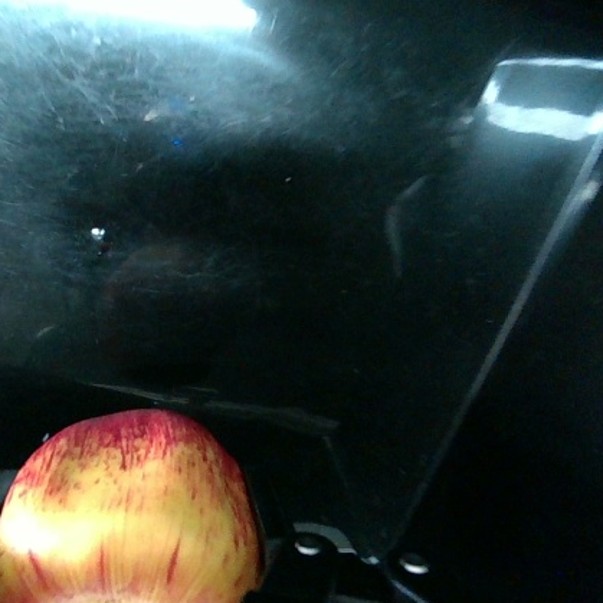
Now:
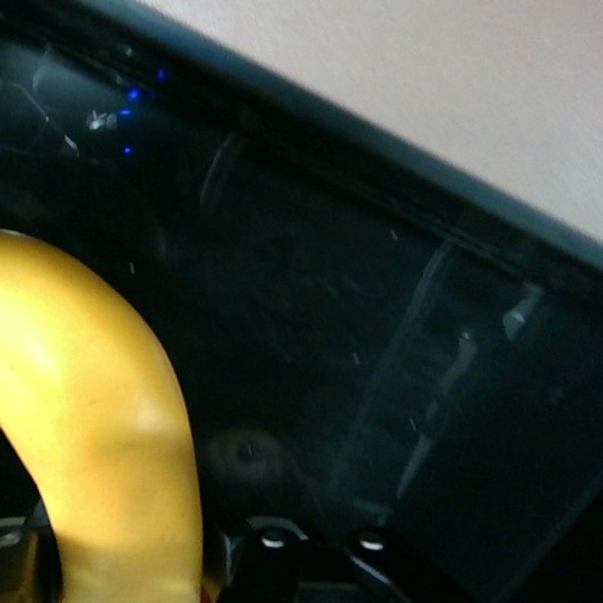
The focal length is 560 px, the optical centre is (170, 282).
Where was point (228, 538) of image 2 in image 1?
on the gripper
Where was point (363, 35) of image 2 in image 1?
out of view
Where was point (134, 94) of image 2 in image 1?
out of view
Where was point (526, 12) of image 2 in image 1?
out of view
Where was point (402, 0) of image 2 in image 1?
out of view
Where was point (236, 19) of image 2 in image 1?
out of view
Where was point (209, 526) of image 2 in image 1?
on the gripper
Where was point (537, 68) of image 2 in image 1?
out of view
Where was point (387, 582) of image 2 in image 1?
on the gripper
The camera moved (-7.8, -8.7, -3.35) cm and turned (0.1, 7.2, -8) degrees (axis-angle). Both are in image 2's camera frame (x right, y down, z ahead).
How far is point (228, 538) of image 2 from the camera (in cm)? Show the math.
Match in image 1: it moves with the camera, so can't triangulate
Depth ≈ 11.5 cm
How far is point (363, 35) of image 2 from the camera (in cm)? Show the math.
Match in image 1: out of view, so can't triangulate
Depth ≈ 17.8 cm
